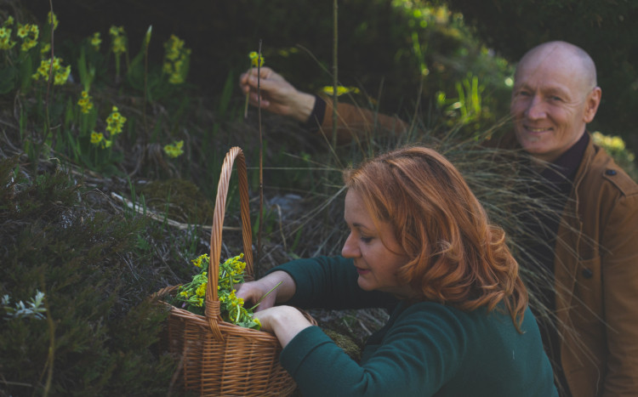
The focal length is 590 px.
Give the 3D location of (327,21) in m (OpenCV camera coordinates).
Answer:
(0.06, -1.33, 4.48)

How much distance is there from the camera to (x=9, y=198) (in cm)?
180

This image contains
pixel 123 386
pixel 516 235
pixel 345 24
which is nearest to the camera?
pixel 123 386

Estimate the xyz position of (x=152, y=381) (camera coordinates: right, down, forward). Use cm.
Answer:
(-45, 49, 161)

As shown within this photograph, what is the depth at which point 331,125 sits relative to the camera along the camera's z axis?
10.7 ft

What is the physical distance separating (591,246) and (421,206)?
1428mm

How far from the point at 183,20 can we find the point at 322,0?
1.11 metres

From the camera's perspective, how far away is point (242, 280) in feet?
6.27

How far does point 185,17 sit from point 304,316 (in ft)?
9.42

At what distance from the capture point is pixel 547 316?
8.86ft

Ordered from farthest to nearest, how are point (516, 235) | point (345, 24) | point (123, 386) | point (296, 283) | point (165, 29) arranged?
1. point (345, 24)
2. point (165, 29)
3. point (516, 235)
4. point (296, 283)
5. point (123, 386)

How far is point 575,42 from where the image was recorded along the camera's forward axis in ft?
11.6

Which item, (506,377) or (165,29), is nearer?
(506,377)

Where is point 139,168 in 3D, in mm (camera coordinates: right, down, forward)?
(-926, -154, 3076)

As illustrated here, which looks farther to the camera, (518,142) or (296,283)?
(518,142)

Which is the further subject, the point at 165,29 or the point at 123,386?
the point at 165,29

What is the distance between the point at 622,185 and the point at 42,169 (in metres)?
2.57

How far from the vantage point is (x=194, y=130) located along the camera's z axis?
357cm

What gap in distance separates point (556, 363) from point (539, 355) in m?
1.19

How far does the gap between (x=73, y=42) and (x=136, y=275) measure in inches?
80.6

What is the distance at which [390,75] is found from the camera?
4.59m

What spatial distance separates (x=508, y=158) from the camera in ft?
10.8

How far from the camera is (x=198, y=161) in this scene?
3.43 m
